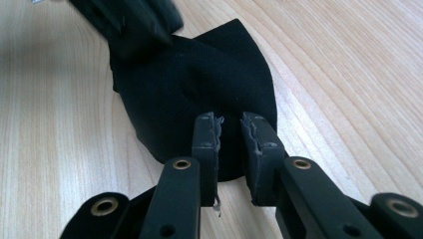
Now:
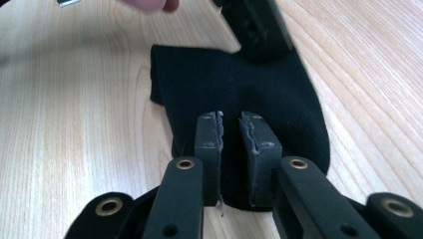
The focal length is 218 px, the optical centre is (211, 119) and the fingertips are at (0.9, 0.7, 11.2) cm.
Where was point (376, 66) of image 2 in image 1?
[330, 43]
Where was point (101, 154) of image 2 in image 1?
[73, 140]
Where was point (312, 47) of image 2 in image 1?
[272, 28]
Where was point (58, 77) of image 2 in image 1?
[31, 70]
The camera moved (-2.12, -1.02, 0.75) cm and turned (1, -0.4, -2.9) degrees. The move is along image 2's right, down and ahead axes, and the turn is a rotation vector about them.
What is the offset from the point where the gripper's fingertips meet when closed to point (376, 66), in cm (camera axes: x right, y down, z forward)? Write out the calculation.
In image 1: (330, 43)
Lens distortion: small
Without the rotation = (330, 43) rotated by (-1, 0.4, 2.9) degrees = (335, 53)
Disparity in x = 335 − 376 = -41 px
Pixels from centre = 335 − 211 = 124 px
Depth = (focal length × move right − pixels from centre × move ahead) / disparity = (218 × (-2.12) − 124 × 0.75) / (-41) = (-462.16 − 93) / (-41) = -555.16 / (-41) = 13.5 cm
Right of the camera ≈ 10.4 cm
Down from the camera ≈ -3.3 cm
Offset = (right, down, depth) − fingertips = (10.4, -3.3, 13.5) − (0.9, 0.7, 11.2) = (9.5, -4.0, 2.3) cm
Between the fingers? no
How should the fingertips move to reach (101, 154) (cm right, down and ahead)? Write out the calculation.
In image 1: (73, 140)
Lens distortion: small
Without the rotation = (73, 140) rotated by (-1, 0.4, 2.9) degrees = (74, 137)
Disparity in x = 74 − 101 = -27 px
Pixels from centre = 74 − 211 = -137 px
Depth = (focal length × move right − pixels from centre × move ahead) / disparity = (218 × (-2.12) − (-137) × 0.75) / (-27) = (-462.16 − (-102.75)) / (-27) = -359.41 / (-27) = 13.3 cm
Right of the camera = (x − centre x) × depth / focal length = (101 − 211) × 13.3 / 218 = -6.7 cm
Down from the camera = (y − centre y) × depth / focal length = (154 − 119) × 13.3 / 218 = 2.1 cm
Offset = (right, down, depth) − fingertips = (-6.7, 2.1, 13.3) − (0.9, 0.7, 11.2) = (-7.6, 1.4, 2.1) cm
Between the fingers? no
